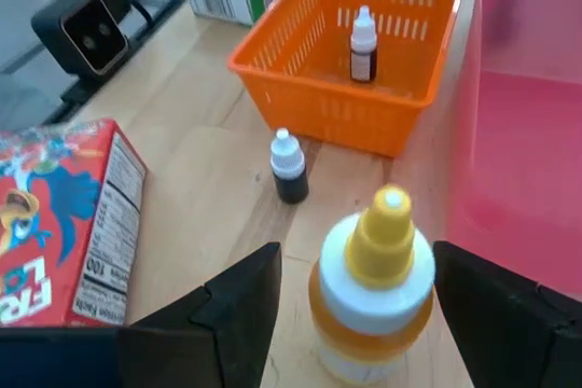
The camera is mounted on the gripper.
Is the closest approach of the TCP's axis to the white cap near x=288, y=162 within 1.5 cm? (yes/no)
no
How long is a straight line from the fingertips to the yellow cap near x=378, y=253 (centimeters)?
3.3 cm
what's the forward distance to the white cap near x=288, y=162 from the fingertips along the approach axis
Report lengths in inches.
2.9 in
